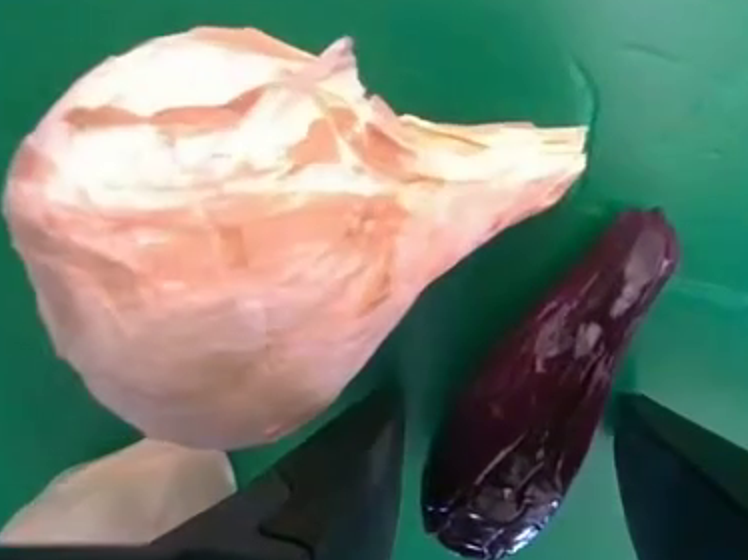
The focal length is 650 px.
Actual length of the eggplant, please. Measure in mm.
~54 millimeters

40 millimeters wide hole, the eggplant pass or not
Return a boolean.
true

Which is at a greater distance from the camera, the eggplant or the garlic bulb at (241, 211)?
the eggplant

